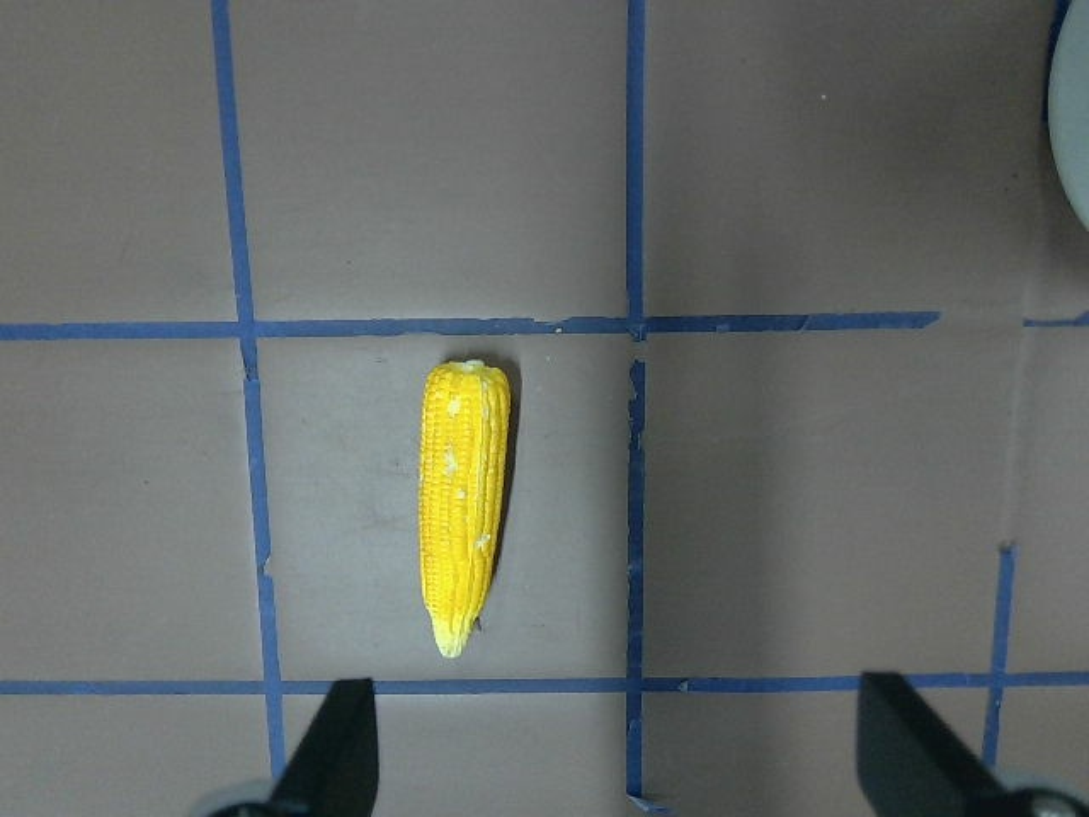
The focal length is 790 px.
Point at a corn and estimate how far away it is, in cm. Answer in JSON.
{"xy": [467, 395], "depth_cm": 45.7}
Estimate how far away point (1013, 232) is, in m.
0.472
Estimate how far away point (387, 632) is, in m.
0.520
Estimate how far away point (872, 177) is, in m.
0.466
